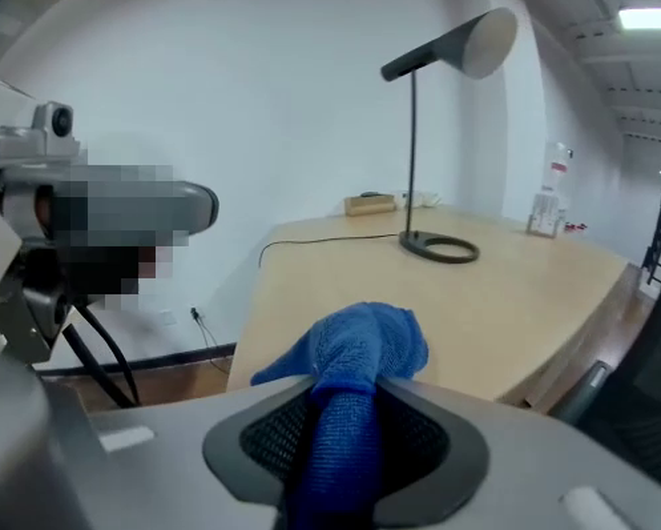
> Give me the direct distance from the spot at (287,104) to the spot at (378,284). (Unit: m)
0.967 m
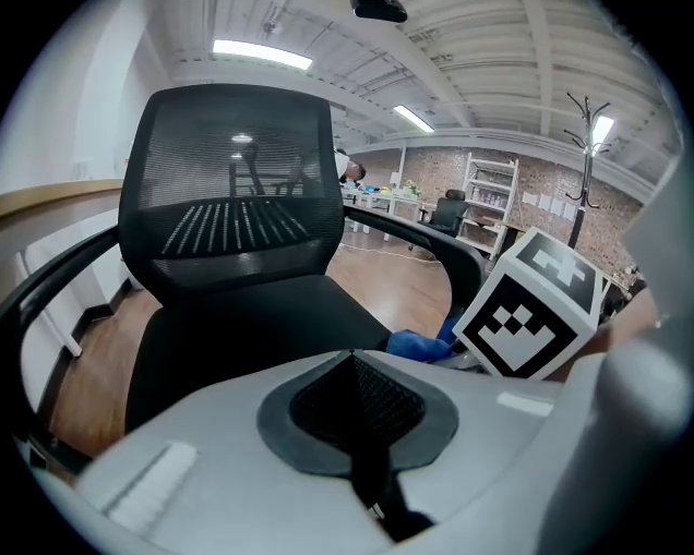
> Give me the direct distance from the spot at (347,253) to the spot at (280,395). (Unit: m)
1.974 m
